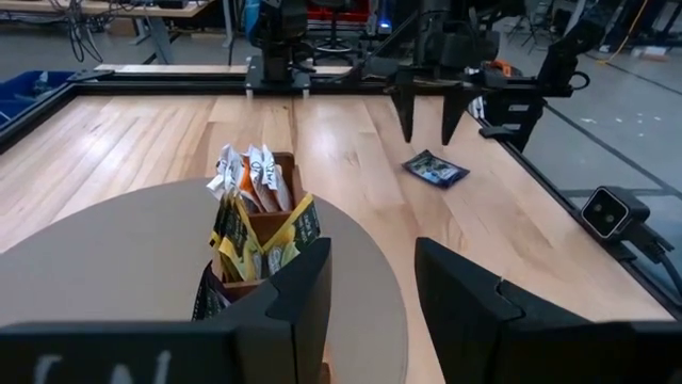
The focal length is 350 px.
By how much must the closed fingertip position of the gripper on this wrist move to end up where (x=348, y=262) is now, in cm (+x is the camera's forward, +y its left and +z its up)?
(22.5, 0.5, -4.7)

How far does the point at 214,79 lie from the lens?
2.229 feet

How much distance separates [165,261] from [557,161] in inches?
100.01

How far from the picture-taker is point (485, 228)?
1.271 ft

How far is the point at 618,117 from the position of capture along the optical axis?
9.722ft

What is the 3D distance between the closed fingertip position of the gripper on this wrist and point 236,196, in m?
0.20

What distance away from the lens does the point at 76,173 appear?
42.7 centimetres

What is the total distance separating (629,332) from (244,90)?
699mm

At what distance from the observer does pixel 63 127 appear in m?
0.52

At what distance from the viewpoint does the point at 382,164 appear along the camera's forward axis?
1.593 ft

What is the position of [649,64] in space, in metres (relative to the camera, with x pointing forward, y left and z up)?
(4.386, -3.925, 1.675)

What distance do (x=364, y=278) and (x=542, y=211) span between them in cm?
25.2

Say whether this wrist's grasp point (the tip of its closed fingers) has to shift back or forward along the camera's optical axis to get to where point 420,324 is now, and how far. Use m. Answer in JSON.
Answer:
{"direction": "forward", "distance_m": 0.176}

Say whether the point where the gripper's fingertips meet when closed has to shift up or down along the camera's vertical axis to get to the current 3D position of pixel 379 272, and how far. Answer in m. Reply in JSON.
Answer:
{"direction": "down", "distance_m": 0.054}

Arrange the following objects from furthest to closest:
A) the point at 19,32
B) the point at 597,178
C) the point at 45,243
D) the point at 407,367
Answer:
1. the point at 19,32
2. the point at 597,178
3. the point at 45,243
4. the point at 407,367

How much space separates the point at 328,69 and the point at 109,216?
532 mm

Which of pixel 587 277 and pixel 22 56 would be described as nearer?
pixel 587 277

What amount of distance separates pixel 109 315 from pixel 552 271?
40.2 centimetres

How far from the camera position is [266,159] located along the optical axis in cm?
33.9

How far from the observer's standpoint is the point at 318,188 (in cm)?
43.2

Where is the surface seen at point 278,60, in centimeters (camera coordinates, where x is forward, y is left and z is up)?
(64.0, 12.1, 25.1)

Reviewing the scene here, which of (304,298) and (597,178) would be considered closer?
(304,298)

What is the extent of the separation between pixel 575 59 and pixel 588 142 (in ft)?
7.40

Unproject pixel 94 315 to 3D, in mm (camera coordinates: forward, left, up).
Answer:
(274, 200, -96)

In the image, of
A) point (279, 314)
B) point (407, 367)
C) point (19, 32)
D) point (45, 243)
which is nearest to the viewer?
point (279, 314)

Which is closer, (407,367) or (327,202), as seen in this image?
(407,367)

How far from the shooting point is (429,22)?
400mm
